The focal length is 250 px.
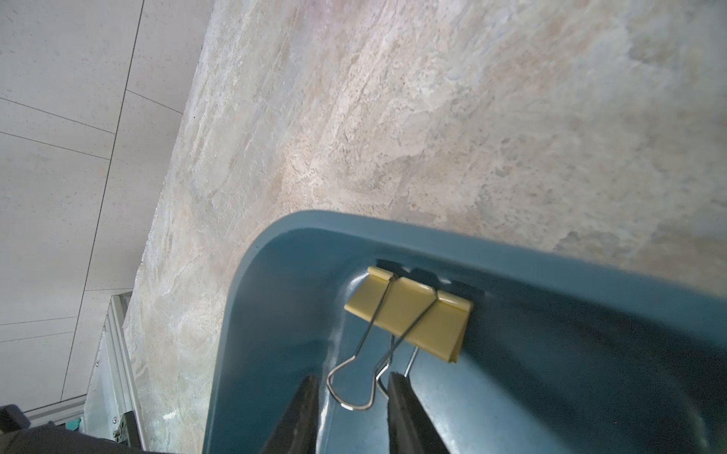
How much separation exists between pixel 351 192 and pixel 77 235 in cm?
49.6

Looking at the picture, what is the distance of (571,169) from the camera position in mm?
94

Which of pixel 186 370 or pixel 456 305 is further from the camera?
pixel 186 370

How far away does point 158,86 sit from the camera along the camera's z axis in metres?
0.360

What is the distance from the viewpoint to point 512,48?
0.350 ft

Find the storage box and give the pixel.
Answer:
(512, 251)

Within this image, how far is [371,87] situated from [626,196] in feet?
0.408

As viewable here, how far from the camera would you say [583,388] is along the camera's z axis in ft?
0.283

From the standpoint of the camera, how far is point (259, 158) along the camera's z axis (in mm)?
216

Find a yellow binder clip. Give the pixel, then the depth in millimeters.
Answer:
(413, 319), 110 millimeters

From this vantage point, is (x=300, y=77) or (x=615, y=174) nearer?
(x=615, y=174)

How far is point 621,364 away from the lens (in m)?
0.081

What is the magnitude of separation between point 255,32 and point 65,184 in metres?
0.357

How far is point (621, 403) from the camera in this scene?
0.081 meters

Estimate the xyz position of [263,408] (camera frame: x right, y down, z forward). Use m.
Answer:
(-0.044, 0.077, 0.126)

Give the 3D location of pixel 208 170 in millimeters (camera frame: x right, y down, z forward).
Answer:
(-155, -70, 274)

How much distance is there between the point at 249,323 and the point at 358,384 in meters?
0.069

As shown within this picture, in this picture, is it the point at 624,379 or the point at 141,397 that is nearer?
the point at 624,379

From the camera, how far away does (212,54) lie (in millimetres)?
282
